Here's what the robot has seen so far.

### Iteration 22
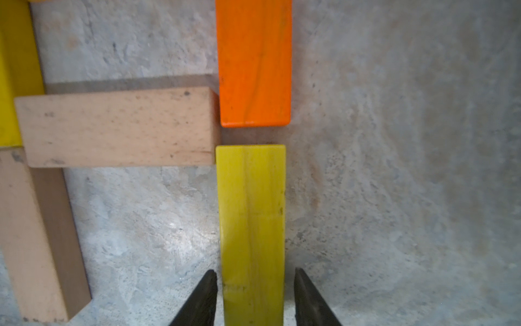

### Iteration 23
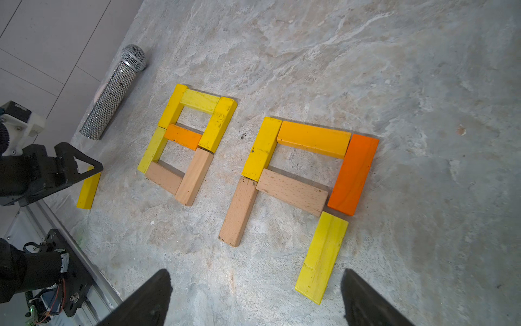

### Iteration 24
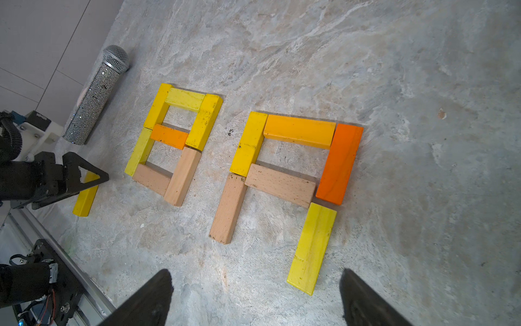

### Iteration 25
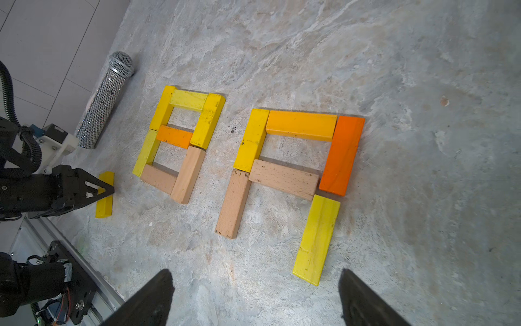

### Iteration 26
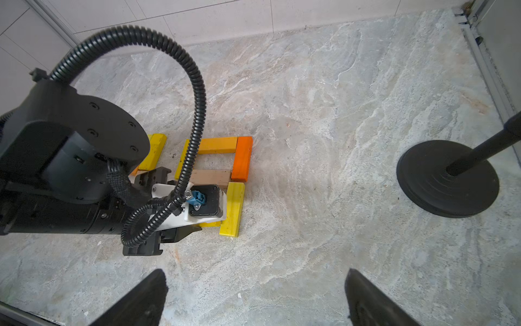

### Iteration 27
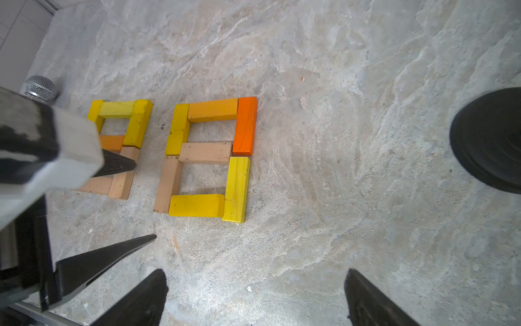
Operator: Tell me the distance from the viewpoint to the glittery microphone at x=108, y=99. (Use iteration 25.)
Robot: 450mm
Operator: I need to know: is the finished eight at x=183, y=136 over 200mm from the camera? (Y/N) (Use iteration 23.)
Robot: Y
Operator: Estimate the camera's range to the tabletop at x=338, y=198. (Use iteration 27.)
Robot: 240mm
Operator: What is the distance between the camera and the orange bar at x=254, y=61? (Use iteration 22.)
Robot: 71mm
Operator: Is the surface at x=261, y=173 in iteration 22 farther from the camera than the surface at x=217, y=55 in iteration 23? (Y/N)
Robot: N
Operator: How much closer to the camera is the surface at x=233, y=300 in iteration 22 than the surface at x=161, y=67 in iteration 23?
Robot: 359mm
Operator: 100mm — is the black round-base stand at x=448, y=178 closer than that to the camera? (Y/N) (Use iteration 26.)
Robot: N
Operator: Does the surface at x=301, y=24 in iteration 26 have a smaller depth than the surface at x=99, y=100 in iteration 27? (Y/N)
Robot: N
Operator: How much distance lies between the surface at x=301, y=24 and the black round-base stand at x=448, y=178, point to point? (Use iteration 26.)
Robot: 492mm
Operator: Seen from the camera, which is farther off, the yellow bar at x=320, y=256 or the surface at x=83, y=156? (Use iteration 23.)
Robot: The surface at x=83, y=156
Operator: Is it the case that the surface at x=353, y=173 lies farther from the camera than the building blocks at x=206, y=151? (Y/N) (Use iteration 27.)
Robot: N
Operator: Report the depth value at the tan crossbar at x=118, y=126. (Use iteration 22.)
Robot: 80mm
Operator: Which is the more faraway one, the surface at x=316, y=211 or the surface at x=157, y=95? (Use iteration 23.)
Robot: The surface at x=157, y=95
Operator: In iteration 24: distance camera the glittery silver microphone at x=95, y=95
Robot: 429mm
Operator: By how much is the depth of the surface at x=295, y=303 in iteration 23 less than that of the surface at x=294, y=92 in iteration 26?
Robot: 190mm
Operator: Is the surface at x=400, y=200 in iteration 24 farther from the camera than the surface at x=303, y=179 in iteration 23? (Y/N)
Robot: N
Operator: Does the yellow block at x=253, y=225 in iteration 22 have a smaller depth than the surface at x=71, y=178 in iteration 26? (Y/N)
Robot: Y
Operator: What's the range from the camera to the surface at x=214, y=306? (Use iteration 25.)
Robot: 254mm
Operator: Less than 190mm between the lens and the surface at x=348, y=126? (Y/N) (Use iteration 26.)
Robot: N
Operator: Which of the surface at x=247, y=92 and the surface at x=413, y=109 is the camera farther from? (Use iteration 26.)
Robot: The surface at x=247, y=92
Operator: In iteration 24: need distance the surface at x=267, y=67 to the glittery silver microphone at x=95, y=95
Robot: 413mm
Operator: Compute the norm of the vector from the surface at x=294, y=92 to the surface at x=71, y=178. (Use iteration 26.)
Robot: 395mm
